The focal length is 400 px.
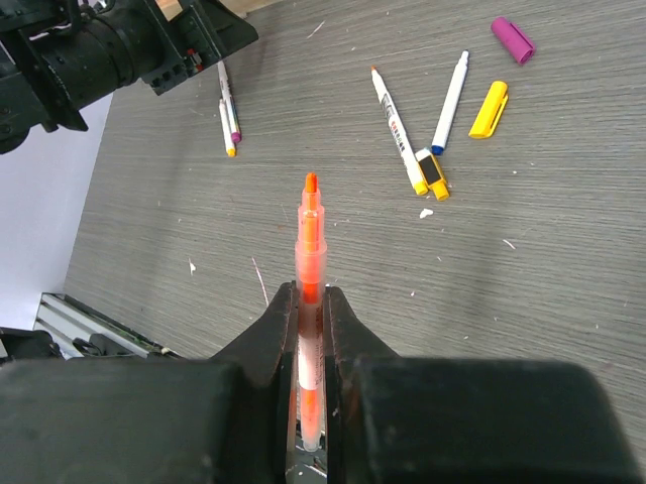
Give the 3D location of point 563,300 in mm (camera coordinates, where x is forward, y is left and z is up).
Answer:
(244, -153, -34)

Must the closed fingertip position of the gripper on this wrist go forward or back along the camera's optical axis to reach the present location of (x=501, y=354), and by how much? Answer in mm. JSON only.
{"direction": "forward", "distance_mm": 108}

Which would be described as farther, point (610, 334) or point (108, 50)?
point (108, 50)

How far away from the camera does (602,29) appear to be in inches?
10.16

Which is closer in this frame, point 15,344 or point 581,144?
point 581,144

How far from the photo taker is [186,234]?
47.9 centimetres

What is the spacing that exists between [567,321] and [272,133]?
31.8 cm

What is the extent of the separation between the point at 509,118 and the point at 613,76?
2.46 inches

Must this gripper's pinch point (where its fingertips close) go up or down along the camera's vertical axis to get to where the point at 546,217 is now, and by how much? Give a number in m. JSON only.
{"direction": "up", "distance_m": 0.037}

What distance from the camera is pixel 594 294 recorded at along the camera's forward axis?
23.6 cm

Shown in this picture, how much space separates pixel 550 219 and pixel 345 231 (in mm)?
156

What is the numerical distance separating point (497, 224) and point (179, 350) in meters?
0.357

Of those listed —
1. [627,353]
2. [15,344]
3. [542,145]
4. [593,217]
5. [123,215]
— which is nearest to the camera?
[627,353]

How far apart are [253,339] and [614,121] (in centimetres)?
27.1

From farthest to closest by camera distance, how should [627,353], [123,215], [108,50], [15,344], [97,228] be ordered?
[97,228]
[123,215]
[15,344]
[108,50]
[627,353]

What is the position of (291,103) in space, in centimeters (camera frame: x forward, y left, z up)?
(41.3, 2.8, 15.0)

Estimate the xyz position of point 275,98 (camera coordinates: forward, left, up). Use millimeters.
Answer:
(429, 46, 161)

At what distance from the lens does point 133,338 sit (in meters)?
0.504

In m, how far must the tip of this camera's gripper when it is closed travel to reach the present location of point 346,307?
0.032

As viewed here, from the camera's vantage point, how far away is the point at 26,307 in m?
0.667

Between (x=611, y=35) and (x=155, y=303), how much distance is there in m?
0.500

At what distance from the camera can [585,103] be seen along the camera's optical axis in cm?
25.6

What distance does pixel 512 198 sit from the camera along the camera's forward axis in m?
0.272

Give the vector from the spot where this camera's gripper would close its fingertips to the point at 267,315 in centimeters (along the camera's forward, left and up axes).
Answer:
(-3.9, 1.2, -0.1)

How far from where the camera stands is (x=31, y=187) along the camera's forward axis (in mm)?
639

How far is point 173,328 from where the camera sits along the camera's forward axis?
18.19 inches

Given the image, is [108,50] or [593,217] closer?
[593,217]
